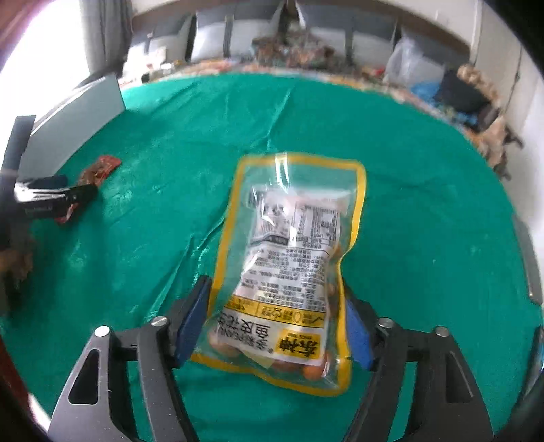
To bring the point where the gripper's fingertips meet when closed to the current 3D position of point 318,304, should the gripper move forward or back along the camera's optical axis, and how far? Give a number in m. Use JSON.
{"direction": "back", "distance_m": 0.030}

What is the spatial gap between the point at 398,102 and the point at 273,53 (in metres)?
0.635

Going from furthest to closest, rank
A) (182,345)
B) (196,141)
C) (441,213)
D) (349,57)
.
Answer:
(349,57) > (196,141) > (441,213) > (182,345)

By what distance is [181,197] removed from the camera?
175 mm

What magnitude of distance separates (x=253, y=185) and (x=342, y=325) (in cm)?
10.8

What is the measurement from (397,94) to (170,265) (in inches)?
39.68

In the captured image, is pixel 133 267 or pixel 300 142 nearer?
pixel 133 267

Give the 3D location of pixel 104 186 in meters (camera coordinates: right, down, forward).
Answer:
(-0.194, -0.046, 0.187)

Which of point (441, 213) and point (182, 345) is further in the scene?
point (441, 213)

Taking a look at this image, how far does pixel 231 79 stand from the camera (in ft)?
1.278

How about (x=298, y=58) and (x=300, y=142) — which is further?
(x=298, y=58)

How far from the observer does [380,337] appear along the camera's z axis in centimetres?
6.5

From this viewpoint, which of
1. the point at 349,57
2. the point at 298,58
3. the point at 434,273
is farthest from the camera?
the point at 349,57

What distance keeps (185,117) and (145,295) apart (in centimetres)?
26.6

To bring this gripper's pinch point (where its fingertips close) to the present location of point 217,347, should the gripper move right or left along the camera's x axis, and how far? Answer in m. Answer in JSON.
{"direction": "left", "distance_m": 0.030}

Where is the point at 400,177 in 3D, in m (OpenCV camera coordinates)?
(0.147, -0.053, 0.197)

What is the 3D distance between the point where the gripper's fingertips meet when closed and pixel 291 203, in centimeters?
5.2

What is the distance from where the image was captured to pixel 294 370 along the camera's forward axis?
0.287 feet

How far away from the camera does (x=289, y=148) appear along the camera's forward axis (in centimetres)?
21.8

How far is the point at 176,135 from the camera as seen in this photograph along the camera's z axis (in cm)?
24.0

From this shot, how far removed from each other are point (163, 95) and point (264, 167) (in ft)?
1.308

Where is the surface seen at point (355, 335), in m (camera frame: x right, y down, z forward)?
(0.038, 0.048, 0.077)

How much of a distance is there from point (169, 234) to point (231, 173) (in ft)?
0.266

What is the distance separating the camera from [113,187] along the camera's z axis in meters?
0.186

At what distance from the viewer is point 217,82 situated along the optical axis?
0.383 metres

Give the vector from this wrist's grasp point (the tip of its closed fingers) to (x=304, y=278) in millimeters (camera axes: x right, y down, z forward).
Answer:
(18, -9, -22)

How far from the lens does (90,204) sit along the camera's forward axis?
172 millimetres
